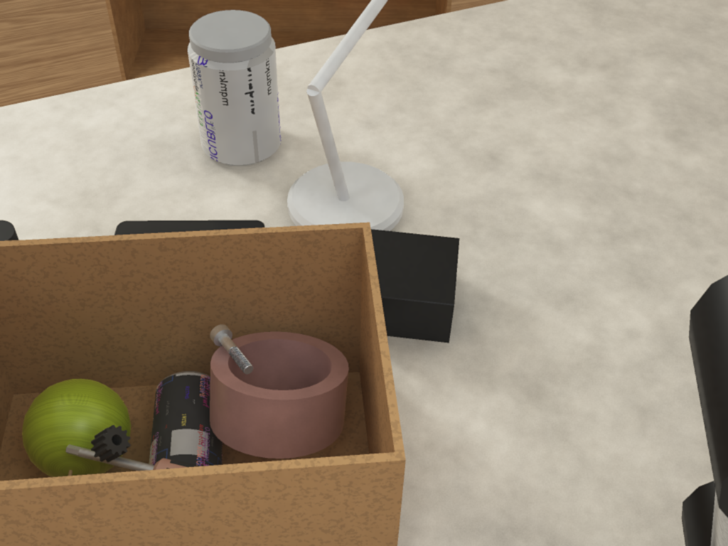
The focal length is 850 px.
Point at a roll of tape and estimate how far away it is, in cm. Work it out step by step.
Pixel: (279, 411)
Endpoints: (210, 393), (345, 396)
Apparent size = sqrt((345 - 210)^2 + (396 - 393)^2) = 135 px
Actual size ≈ 9.7 cm
Depth = focal length * actual size / apparent size = 850 * 9.7 / 135 = 61.1 cm
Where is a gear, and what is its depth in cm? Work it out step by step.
Pixel: (110, 443)
Endpoints: (95, 452), (125, 434)
Apparent size = sqrt((125 - 95)^2 + (452 - 434)^2) = 35 px
Actual size ≈ 2.3 cm
Depth = focal length * actual size / apparent size = 850 * 2.3 / 35 = 55.9 cm
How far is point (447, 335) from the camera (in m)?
0.754
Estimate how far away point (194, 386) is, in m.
0.655
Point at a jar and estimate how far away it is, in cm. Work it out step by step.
Pixel: (235, 87)
Endpoints: (226, 10), (246, 165)
Apparent size = sqrt((246 - 226)^2 + (165 - 10)^2) = 156 px
Actual size ≈ 16.1 cm
Depth = focal length * actual size / apparent size = 850 * 16.1 / 156 = 87.7 cm
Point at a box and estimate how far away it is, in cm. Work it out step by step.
Pixel: (416, 283)
Endpoints: (405, 337), (416, 233)
Apparent size = sqrt((416 - 405)^2 + (337 - 233)^2) = 105 px
Actual size ≈ 9.7 cm
Depth = focal length * actual size / apparent size = 850 * 9.7 / 105 = 78.5 cm
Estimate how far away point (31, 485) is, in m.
0.463
